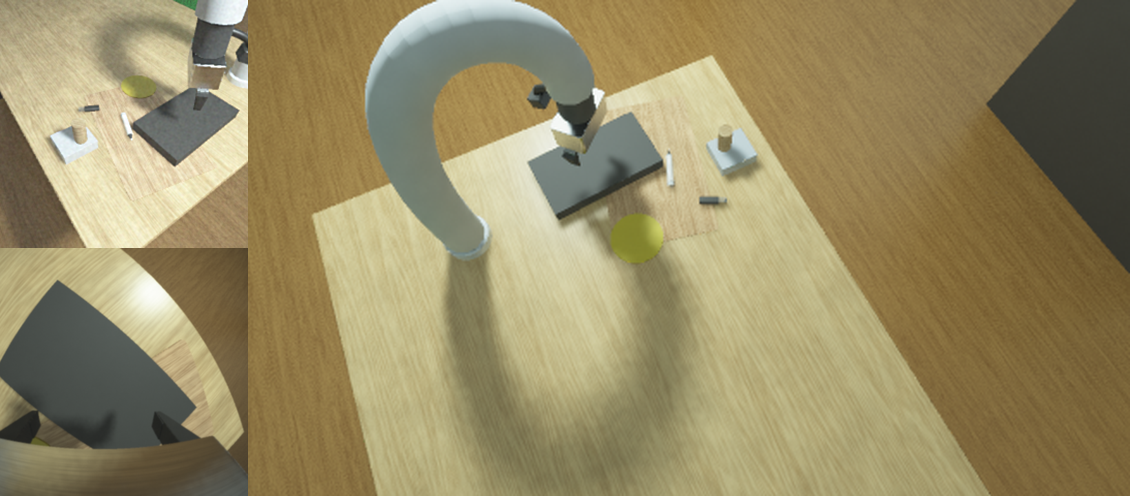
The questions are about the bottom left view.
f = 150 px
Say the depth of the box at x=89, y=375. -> About 164 millimeters from the camera.
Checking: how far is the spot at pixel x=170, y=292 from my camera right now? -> Maybe 832 millimeters.
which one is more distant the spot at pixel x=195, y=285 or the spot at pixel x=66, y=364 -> The spot at pixel x=195, y=285, I'd say.
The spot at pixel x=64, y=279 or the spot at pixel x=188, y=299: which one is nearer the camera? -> The spot at pixel x=64, y=279 is closest.
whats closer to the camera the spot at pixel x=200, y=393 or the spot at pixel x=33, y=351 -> Pretty sure it's the spot at pixel x=33, y=351.
